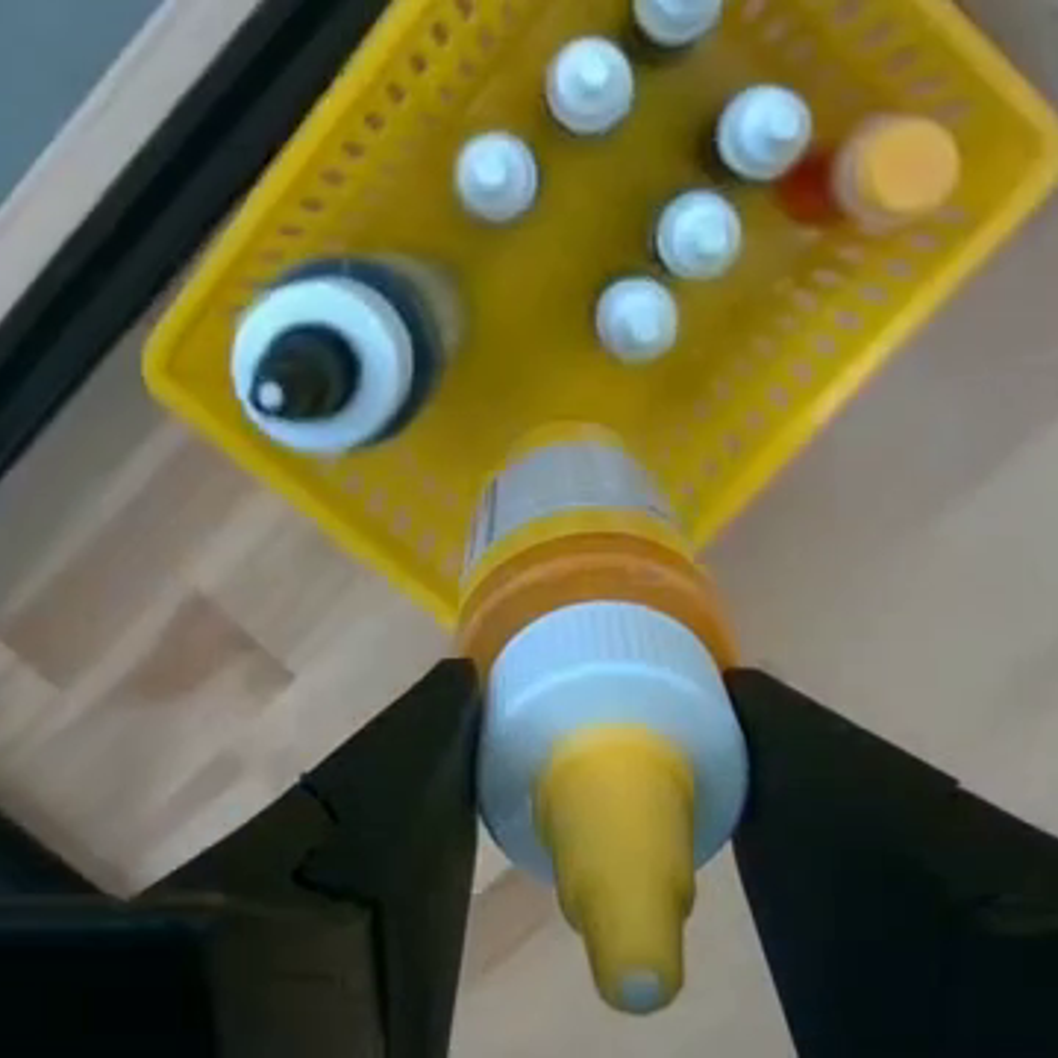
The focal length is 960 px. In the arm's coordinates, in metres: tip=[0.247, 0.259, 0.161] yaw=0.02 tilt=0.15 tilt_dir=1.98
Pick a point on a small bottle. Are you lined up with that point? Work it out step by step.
Small bottle: at (580, 692)
Spot straight below the gripper: (601, 703)
Gap right in the picture ≈ -0.003 m
Gap up in the picture ≈ 0.008 m
Picture right, in the arm's axes = (cos(yaw), sin(yaw)) = (cos(0.02), sin(0.02)) = (1.000, 0.020)
Picture up, in the arm's axes = (-sin(yaw), cos(yaw)) = (-0.020, 1.000)
Move = gap right * picture right + gap up * picture up = -0.003 * (1.000, 0.020) + 0.008 * (-0.020, 1.000) = (-0.003, 0.008) m
Goal = tip + move = (0.247, 0.259) + (-0.003, 0.008) = (0.244, 0.267) m
Distance to move = sqrt((-0.003)^2 + 0.008^2) = 0.009 m
Lined up (within 0.02 m)? 0.009 < 0.02, so yes
